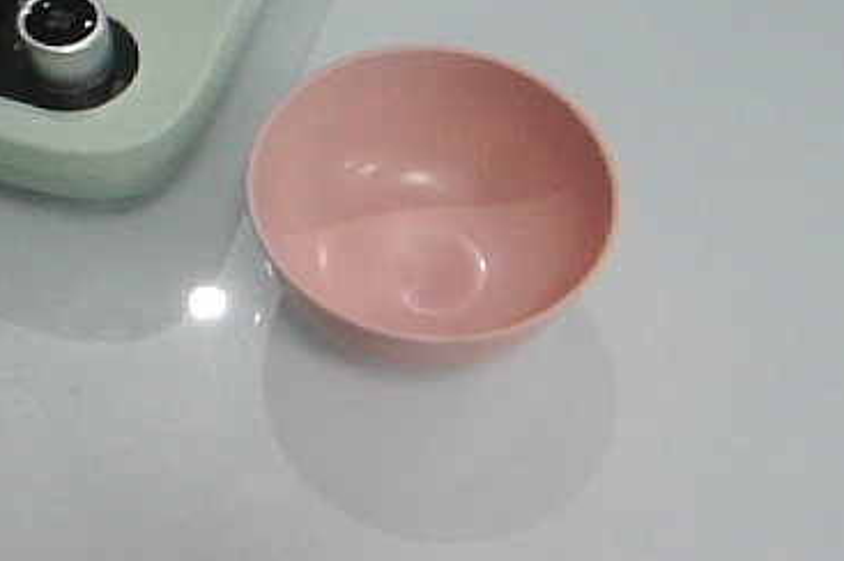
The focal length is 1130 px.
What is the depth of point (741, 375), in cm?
44.2
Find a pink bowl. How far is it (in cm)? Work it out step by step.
Position in the image: (435, 196)
Opposite edges: (277, 271), (590, 126)
Apparent span = √((590 − 277)² + (271 − 126)²) = 345 px
Actual span ≈ 12.8 cm
Depth = focal length × actual span / apparent span = 1130 × 12.8 / 345 = 41.9 cm
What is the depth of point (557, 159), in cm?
43.0
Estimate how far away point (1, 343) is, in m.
0.438
